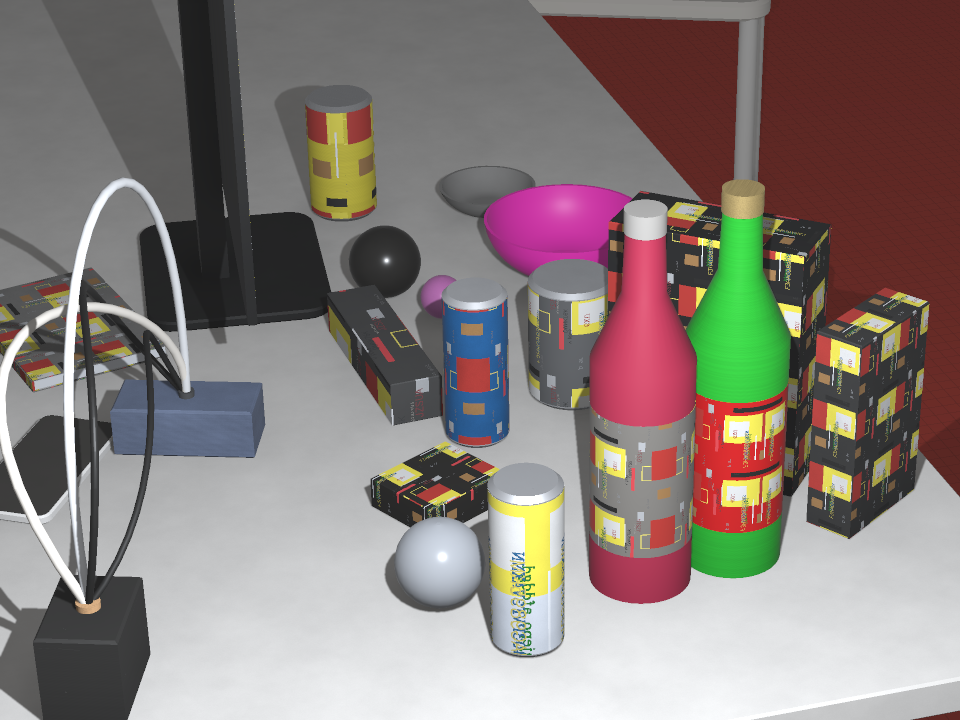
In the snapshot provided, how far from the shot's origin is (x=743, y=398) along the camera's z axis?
5.420 feet

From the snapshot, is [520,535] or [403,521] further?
[403,521]

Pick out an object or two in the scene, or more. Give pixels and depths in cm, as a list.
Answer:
- can (476, 362): 185.8 cm

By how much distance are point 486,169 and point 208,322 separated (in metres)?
0.389

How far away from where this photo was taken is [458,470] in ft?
5.965

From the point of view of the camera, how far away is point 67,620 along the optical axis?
5.159 ft

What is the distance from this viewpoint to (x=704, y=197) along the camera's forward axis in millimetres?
3900

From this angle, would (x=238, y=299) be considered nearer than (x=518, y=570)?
No

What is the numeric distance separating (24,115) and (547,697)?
1212 mm

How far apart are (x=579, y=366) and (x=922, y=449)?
134.0 cm

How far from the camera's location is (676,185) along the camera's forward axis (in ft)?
7.727

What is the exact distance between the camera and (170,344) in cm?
184.8

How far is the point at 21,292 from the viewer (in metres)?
2.143

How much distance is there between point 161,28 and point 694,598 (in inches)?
52.96

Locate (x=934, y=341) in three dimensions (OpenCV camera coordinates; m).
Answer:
(0.674, -0.027, 3.431)

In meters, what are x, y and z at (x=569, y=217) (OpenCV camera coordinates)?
(0.087, -0.138, 2.237)

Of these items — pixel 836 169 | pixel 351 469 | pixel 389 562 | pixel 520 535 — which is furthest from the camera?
pixel 836 169

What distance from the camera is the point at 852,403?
5.627 feet
